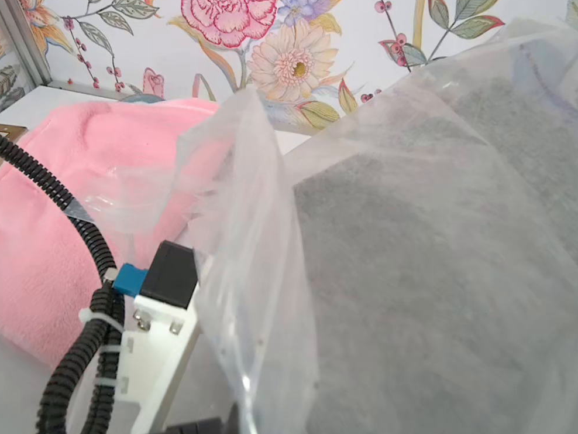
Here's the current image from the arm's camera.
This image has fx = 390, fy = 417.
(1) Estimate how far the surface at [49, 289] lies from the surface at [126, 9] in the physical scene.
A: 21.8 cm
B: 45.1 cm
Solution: B
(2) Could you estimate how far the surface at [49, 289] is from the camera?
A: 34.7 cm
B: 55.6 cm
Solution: A
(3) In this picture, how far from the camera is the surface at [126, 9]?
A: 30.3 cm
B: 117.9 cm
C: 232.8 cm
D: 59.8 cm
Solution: D
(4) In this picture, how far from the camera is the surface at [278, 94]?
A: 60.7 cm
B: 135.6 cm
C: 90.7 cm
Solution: A
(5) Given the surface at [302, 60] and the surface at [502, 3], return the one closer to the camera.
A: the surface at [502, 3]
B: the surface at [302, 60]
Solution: A
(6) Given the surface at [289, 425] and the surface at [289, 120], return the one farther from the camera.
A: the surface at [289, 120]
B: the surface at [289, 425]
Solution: A
